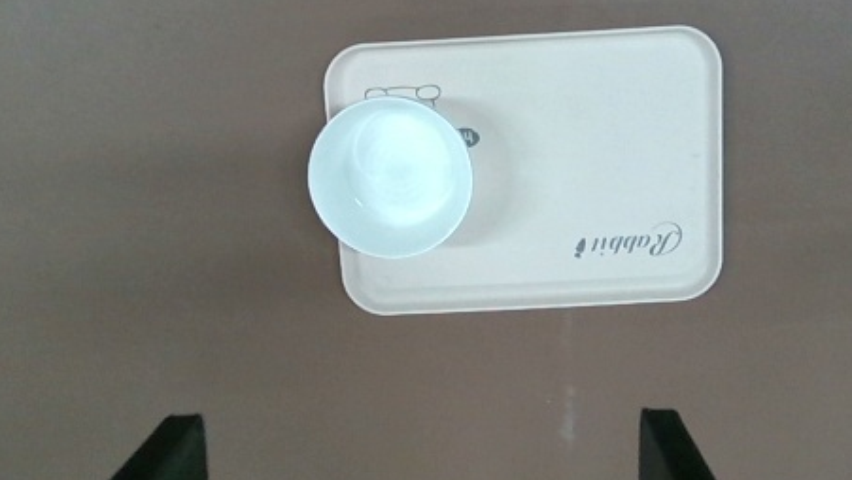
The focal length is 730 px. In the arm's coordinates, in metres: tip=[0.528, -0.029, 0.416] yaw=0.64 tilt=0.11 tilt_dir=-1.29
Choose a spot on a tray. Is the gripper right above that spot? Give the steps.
Tray: at (620, 121)
Going straight down, the gripper lands at: (481, 123)
Error right in the image ≈ 0.109 m
Error up in the image ≈ 0.000 m
Image right, in the arm's axes = (cos(yaw), sin(yaw)) = (cos(0.64), sin(0.64)) = (0.802, 0.597)
Image up, in the arm's axes = (-sin(yaw), cos(yaw)) = (-0.597, 0.802)
Move = error right × image right + error up × image up = 0.109 × (0.802, 0.597) + 0.000 × (-0.597, 0.802) = (0.087, 0.065) m
Goal = tip + move = (0.528, -0.029) + (0.087, 0.065) = (0.615, 0.036) m
Length of the move = √(0.087² + 0.065²) = 0.109 m
Lined up (within 0.02 m)? 0.109 ≥ 0.02, so no
